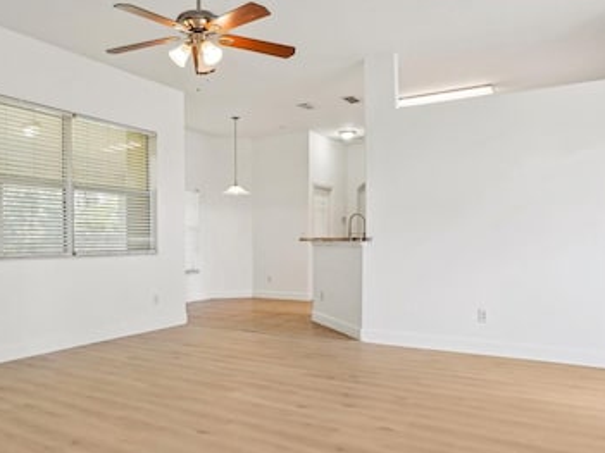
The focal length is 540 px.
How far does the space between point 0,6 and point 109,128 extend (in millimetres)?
1876

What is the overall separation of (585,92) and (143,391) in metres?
4.59

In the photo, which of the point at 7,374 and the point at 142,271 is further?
the point at 142,271

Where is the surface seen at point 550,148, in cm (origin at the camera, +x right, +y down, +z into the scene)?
(224, -70, 531)

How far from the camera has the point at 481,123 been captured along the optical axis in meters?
5.57

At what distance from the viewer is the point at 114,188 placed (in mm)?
6053

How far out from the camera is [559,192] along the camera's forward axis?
17.3ft

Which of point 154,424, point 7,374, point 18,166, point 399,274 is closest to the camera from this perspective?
point 154,424

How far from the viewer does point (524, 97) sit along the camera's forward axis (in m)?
5.43

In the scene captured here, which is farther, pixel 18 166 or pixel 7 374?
pixel 18 166

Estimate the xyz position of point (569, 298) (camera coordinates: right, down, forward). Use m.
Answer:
(2.37, 0.66, 5.19)

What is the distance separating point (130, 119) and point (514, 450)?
16.8ft

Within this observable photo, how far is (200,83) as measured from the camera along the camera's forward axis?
6725mm

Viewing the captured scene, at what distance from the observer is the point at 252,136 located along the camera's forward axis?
10.3 m

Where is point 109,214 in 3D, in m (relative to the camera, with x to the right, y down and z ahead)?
(-2.23, -0.14, 5.98)

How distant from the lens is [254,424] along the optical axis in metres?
3.17

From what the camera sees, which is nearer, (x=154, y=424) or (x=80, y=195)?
(x=154, y=424)

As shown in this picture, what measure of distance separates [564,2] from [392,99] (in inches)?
67.2

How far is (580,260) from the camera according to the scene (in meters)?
5.18

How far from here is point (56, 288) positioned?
5.21 metres

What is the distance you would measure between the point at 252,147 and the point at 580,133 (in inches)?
252

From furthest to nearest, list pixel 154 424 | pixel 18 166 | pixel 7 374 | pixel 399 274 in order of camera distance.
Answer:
pixel 399 274 → pixel 18 166 → pixel 7 374 → pixel 154 424

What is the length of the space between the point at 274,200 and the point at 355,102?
2907mm
